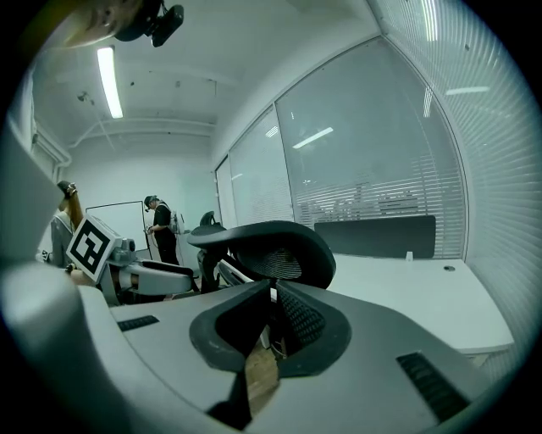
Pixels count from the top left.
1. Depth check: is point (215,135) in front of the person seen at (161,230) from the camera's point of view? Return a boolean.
false
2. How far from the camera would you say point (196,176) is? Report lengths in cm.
Around 273.7 cm.
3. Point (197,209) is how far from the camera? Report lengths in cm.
Approximately 271.8 cm.
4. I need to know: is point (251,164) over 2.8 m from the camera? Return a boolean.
false
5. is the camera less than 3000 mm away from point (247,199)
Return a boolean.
true
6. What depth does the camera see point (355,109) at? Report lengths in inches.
Close to 25.5 in.
